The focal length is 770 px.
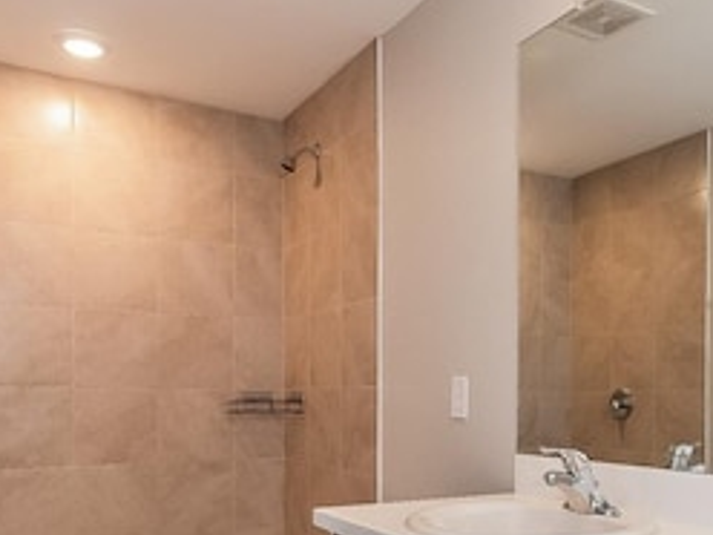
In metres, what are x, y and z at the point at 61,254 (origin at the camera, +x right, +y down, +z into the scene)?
(-1.07, -0.02, 3.05)

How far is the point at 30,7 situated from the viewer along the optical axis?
8.68ft

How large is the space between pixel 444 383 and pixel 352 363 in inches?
24.4

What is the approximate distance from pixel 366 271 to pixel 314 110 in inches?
32.7

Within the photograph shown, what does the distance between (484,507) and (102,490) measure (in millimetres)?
1828

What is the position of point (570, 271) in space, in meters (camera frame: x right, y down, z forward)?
(0.53, 0.02, 1.83)

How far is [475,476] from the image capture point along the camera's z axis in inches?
79.8

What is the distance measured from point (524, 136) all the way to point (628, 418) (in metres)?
0.75

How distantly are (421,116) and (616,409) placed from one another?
45.2 inches

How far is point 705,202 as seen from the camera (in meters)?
1.53

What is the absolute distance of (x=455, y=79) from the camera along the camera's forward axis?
7.47ft

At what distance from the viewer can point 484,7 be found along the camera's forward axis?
217 cm

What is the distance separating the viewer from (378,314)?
2610 mm

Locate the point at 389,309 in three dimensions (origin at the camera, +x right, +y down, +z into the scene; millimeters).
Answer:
(124, 152, 2541)

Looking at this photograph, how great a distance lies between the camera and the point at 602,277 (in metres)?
1.77

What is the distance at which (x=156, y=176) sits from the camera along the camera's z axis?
3254 mm

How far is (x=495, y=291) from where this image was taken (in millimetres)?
2012

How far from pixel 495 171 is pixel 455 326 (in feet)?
1.45
